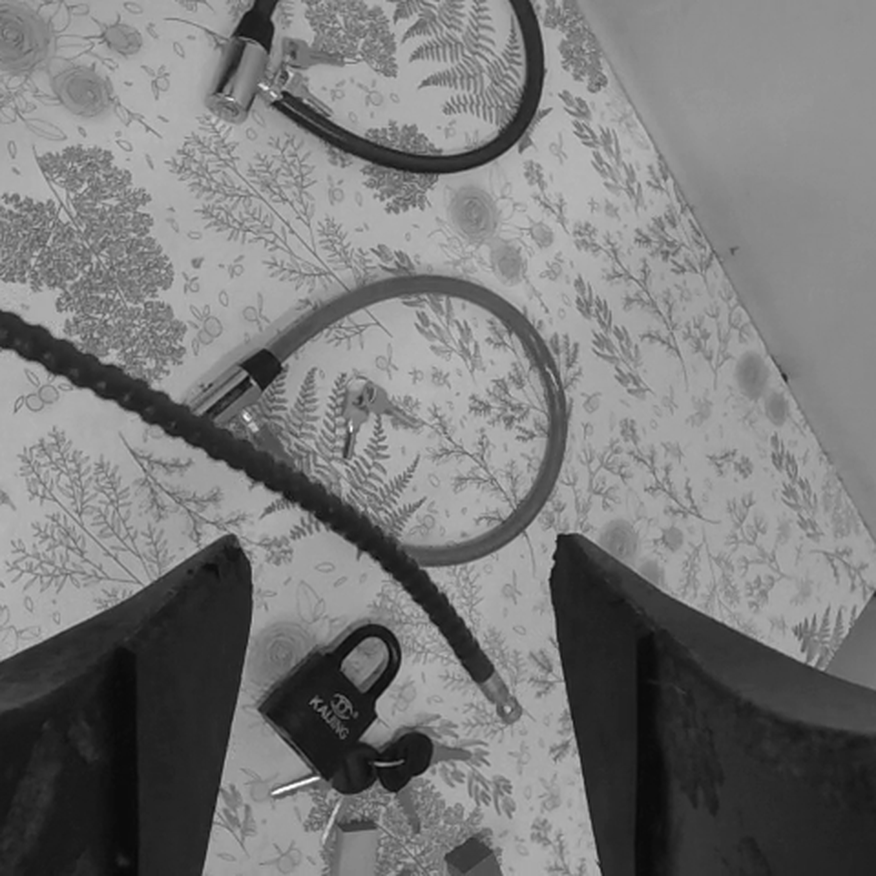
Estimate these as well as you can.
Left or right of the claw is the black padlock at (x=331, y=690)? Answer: left
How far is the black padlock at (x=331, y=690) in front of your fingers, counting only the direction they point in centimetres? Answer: 10.1
